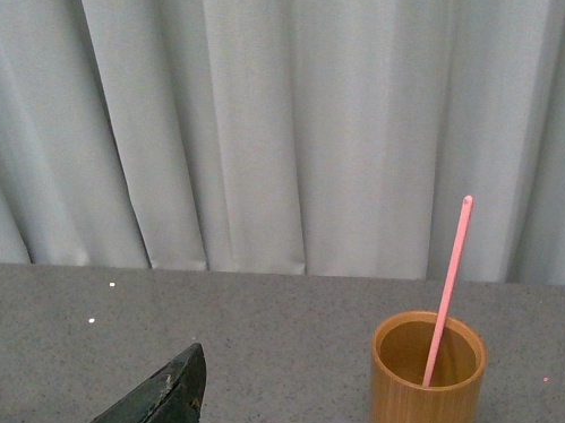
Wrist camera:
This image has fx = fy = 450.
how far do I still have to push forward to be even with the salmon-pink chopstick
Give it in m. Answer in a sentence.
Moving straight along its axis, the tool tip reaches the level of the salmon-pink chopstick after 0.234 meters.
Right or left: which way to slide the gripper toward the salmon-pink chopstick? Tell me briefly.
The salmon-pink chopstick lies to the gripper's right.
